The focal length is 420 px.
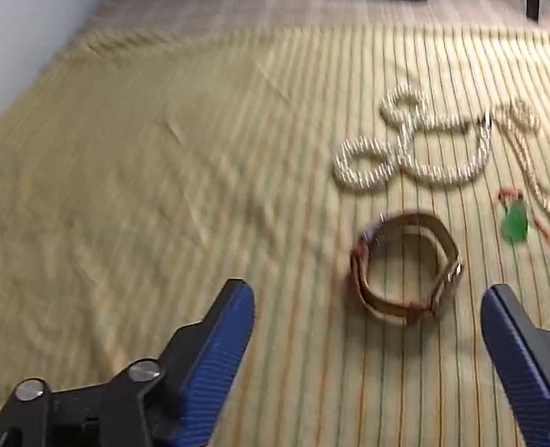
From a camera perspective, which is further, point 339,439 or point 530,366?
point 339,439

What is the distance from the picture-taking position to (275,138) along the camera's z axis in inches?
11.17

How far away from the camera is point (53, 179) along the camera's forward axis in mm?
287

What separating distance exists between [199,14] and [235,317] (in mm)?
400

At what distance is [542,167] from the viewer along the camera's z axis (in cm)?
23.9

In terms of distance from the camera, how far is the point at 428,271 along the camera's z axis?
0.709 feet

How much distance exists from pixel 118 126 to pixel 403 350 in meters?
0.259

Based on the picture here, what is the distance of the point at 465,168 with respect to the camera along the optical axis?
245mm

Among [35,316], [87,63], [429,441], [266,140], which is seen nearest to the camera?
[429,441]

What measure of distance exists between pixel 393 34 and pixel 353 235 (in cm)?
22.2

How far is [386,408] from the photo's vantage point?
17.9 centimetres

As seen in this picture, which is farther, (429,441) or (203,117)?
(203,117)

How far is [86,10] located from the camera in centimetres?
45.7

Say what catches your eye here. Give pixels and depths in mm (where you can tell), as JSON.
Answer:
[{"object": "brown watch", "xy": [408, 273], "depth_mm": 217}, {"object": "striped yellow bedsheet", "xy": [124, 194], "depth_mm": 270}, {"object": "pearl necklace", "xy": [410, 154]}]

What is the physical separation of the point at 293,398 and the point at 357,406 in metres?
0.031

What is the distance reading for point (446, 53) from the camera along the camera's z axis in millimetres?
324

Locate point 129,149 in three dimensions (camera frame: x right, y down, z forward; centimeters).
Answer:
(-10.9, -5.1, 29.4)

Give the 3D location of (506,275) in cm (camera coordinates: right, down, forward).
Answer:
(12.5, 3.1, 20.4)
